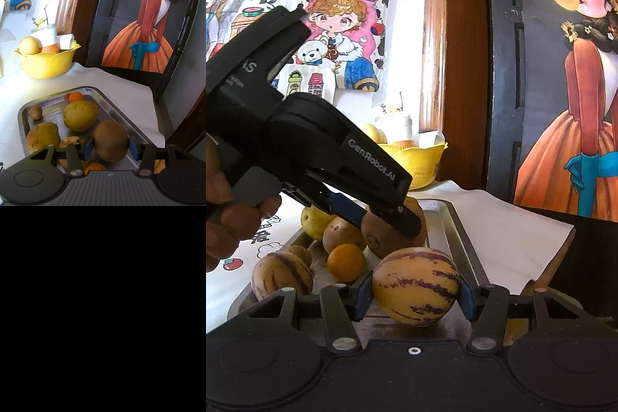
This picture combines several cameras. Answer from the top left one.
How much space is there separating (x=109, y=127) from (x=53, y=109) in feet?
0.517

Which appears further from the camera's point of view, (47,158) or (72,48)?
(72,48)

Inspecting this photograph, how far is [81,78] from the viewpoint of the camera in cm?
36.6

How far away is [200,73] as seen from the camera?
73.8cm

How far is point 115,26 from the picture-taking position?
0.568m

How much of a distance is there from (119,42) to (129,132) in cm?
60.4

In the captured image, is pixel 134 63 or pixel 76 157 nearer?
pixel 76 157

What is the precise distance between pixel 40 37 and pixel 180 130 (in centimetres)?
103.4

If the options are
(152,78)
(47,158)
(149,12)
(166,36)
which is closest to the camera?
(47,158)

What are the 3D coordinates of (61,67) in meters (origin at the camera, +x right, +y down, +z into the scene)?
(-0.122, -0.104, 0.315)

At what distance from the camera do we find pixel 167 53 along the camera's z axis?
2.636 ft

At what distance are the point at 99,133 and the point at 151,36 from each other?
2.614 feet

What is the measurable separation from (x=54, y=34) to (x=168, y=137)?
1.197m

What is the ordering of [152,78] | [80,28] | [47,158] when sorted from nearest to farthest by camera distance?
[47,158], [80,28], [152,78]

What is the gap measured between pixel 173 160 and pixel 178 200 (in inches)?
1.39

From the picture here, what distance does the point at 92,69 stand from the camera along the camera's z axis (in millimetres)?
433

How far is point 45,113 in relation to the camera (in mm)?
227

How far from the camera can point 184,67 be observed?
3.302 ft

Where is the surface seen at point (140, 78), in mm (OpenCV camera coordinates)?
(300, -198, 902)

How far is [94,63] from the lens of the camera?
2.274 ft

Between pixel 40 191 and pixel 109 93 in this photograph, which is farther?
pixel 109 93

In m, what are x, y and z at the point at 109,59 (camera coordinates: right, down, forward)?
(0.034, -0.276, 0.706)

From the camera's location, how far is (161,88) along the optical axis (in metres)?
1.078
